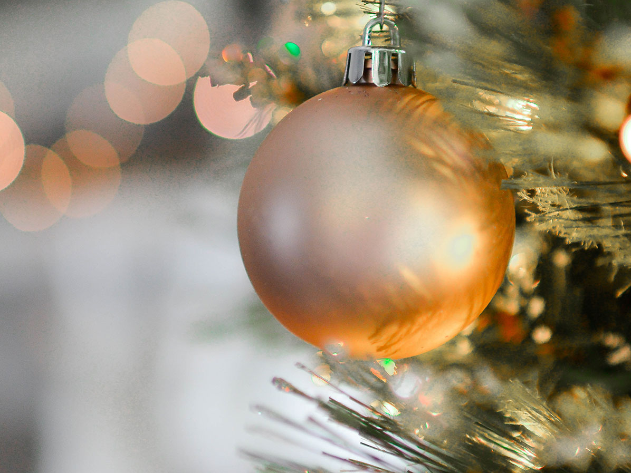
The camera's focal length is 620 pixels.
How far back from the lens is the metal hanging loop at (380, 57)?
about 14.4 cm
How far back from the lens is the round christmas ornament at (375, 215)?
about 12.4 cm
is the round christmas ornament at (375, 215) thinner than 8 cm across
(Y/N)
Y
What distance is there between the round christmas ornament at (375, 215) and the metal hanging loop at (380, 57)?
about 4.2 cm
